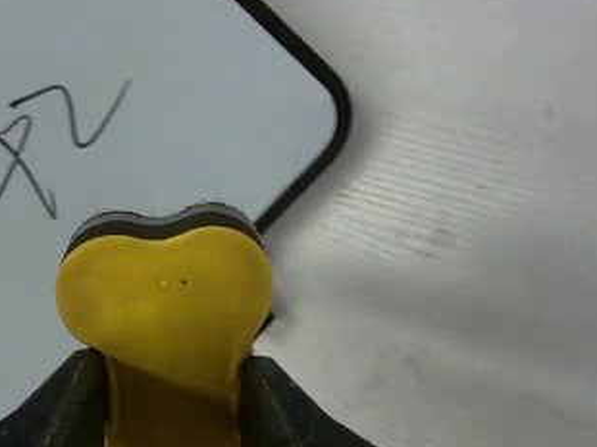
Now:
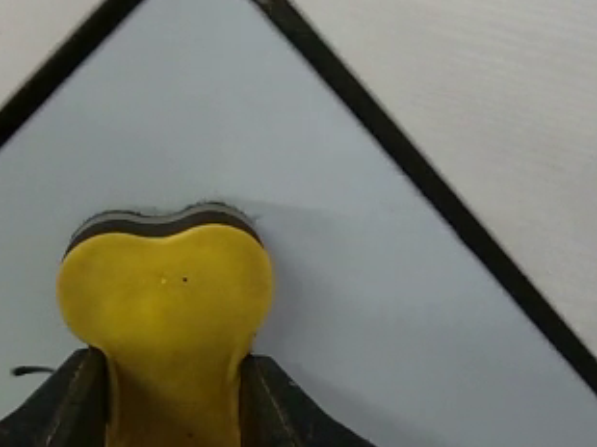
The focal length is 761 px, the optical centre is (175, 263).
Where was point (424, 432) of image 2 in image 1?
[71, 9]
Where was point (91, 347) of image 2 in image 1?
on the gripper
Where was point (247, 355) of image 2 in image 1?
on the gripper
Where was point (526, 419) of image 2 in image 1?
out of view
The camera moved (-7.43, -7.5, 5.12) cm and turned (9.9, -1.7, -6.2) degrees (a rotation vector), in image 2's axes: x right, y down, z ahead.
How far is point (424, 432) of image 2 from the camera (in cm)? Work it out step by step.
In image 1: (71, 9)
Lens distortion: small
Without the rotation = (71, 9) rotated by (-9.9, 1.7, 6.2) degrees = (118, 141)
Shift in x = 118 − 424 = -306 px
Pixels from centre = 118 − 175 = -57 px
Depth = (focal length × move right − pixels from centre × move ahead) / shift = (761 × (-7.43) − (-57) × 5.12) / (-306) = (-5654.23 − (-291.84)) / (-306) = -5362.39 / (-306) = 17.5 cm
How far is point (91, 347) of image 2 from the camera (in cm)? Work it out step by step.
In image 1: it moves with the camera, so can't triangulate
Depth ≈ 14.3 cm
